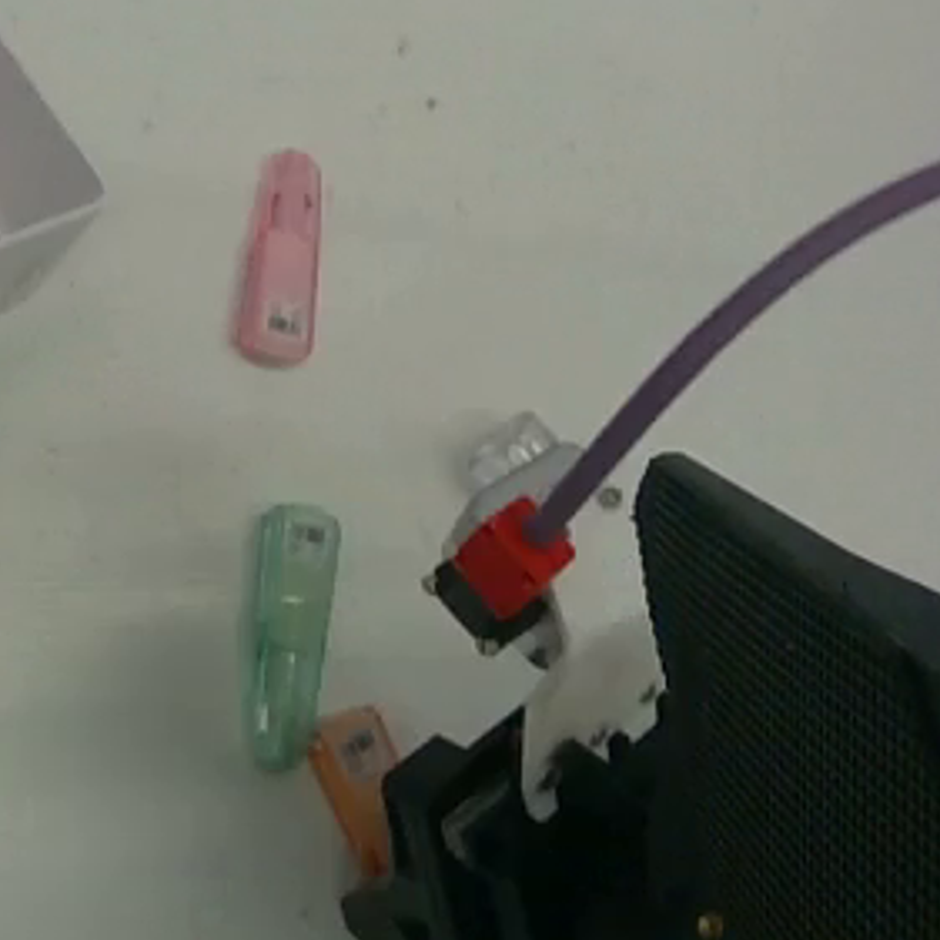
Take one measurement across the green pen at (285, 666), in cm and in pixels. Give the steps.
True size ≈ 8.4 cm
Edges: (276, 769), (301, 505)
Apparent size = √((301 − 276)² + (769 − 505)²) = 265 px
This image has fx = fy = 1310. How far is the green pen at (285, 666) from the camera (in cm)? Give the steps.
Distance = focal length × true size ÷ apparent size = 1310 × 8.4 ÷ 265 = 41.5 cm
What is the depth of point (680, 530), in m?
0.135
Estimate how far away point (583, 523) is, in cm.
31.1
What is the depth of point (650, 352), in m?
0.547
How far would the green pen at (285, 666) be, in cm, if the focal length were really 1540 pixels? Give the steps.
Distance = focal length × true size ÷ apparent size = 1540 × 8.4 ÷ 265 = 48.8 cm
